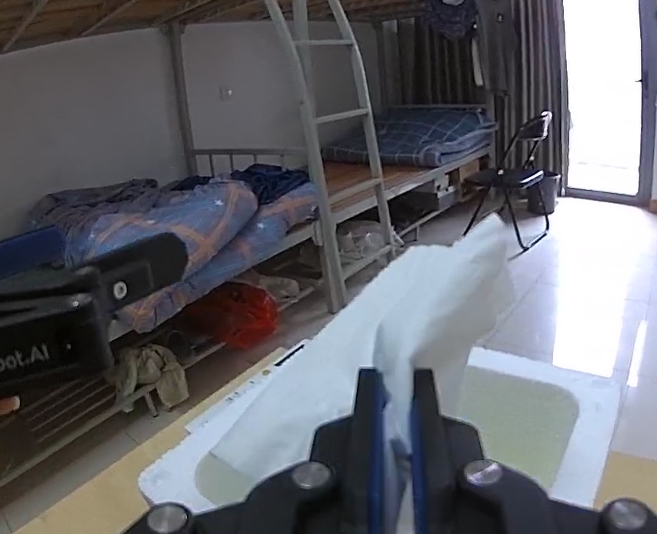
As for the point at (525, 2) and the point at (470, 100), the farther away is the point at (470, 100).
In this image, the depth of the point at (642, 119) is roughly 2.71 m.
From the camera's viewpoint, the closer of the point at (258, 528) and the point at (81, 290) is the point at (258, 528).
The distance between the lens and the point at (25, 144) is 1.82 m.
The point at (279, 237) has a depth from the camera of 1.77 m.
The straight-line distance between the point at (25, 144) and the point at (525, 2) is 3.27 m.
